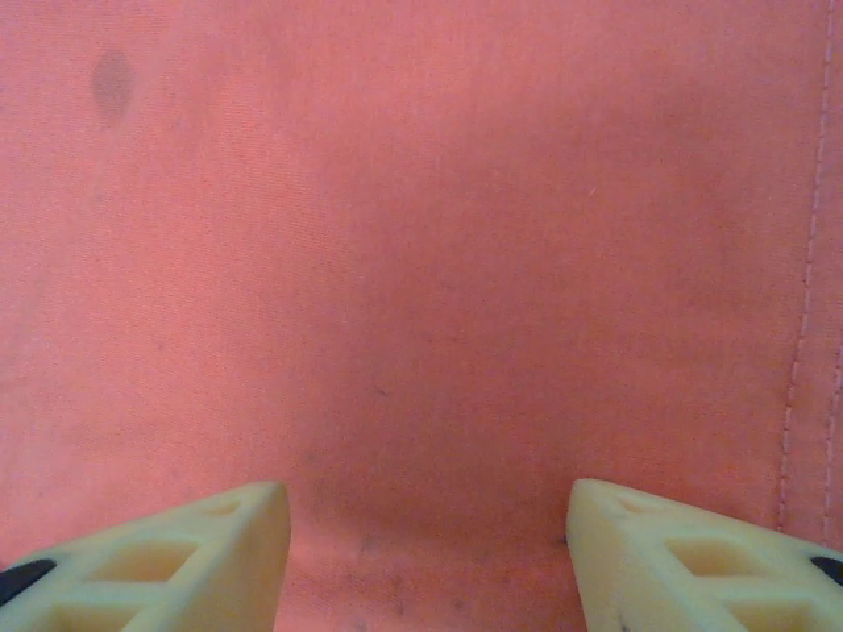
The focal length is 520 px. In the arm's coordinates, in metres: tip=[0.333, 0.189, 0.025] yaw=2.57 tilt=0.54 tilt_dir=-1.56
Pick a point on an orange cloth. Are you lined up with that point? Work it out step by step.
Orange cloth: at (426, 263)
Where the gripper would land: (444, 487)
Gap right in the picture ≈ -0.003 m
Gap up in the picture ≈ 0.044 m
Picture right, in the arm's axes = (cos(yaw), sin(yaw)) = (cos(2.57), sin(2.57)) = (-0.841, 0.541)
Picture up, in the arm's axes = (-sin(yaw), cos(yaw)) = (-0.541, -0.841)
Move = gap right · picture right + gap up · picture up = -0.003 · (-0.841, 0.541) + 0.044 · (-0.541, -0.841) = (-0.021, -0.039) m
Target = tip + move = (0.333, 0.189) + (-0.021, -0.039) = (0.312, 0.150) m
Length of the move = √((-0.021)² + (-0.039)²) = 0.044 m
Lined up (within 0.02 m)? 0.044 ≥ 0.02, so no
